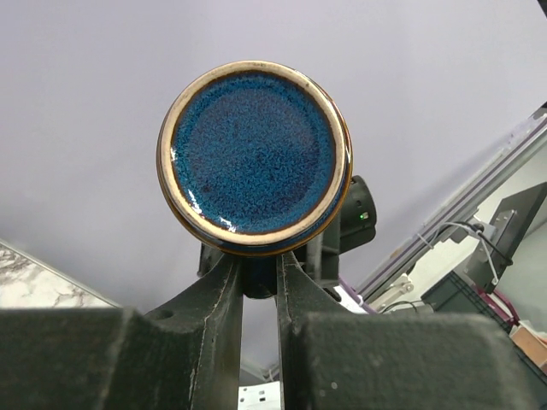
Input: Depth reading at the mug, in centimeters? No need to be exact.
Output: 10
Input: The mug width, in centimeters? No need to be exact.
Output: 6
